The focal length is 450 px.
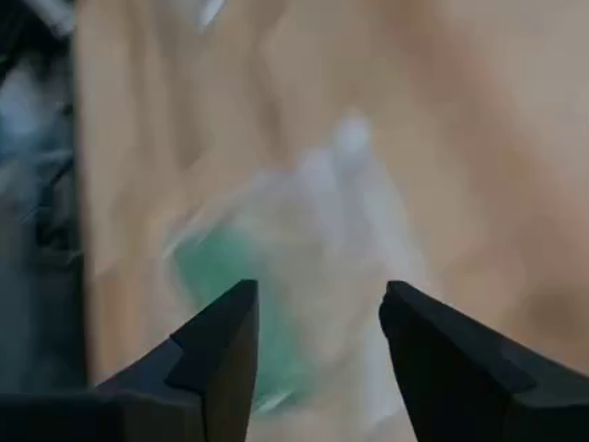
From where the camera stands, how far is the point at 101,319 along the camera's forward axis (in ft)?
1.219

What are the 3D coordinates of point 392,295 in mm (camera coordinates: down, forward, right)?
(16, 100, 21)

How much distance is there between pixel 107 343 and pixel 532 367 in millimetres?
355

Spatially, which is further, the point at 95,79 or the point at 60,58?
the point at 60,58

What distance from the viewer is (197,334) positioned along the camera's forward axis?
7.6cm

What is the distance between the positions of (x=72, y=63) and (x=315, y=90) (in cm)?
40.9

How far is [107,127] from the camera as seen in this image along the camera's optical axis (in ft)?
1.451

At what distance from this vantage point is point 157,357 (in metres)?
0.068

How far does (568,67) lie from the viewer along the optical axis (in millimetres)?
182

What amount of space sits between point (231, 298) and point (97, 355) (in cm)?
32.2

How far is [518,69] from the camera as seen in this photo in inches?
7.63

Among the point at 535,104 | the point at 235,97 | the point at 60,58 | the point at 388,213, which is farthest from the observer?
the point at 60,58

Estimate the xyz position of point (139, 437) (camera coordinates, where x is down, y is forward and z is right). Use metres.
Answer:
(0.019, 0.039, -0.014)

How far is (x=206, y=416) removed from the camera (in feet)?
0.198

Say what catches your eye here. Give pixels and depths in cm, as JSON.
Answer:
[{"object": "green roll", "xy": [211, 265], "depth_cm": 29.2}]

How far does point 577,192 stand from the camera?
171 millimetres

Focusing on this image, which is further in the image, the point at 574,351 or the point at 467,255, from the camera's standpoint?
the point at 467,255

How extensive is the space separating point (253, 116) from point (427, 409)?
245 millimetres
